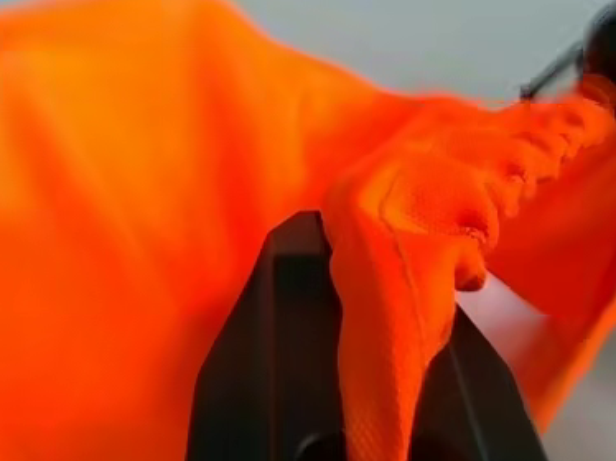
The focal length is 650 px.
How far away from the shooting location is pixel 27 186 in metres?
0.128

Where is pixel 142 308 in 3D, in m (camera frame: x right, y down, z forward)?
(-0.029, 0.014, 0.113)

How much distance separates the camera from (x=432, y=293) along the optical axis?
65 millimetres

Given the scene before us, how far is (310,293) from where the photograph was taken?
0.230ft

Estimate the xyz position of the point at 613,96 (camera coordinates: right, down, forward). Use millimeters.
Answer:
(61, -27, 131)

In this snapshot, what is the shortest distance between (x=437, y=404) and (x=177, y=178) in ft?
0.275

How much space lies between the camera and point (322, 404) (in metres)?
0.060

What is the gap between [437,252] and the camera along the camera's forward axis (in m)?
0.068

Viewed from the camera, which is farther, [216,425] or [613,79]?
[613,79]

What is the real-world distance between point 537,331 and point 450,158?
0.246ft

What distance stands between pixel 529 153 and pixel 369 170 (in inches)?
1.04

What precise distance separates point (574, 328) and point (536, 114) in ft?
0.188

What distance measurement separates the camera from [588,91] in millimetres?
132

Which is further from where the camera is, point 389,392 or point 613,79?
point 613,79

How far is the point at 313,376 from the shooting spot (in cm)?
6.2

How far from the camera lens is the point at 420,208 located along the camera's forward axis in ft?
0.248

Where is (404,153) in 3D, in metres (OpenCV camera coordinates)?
(0.012, -0.010, 0.085)

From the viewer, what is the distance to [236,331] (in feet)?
0.217
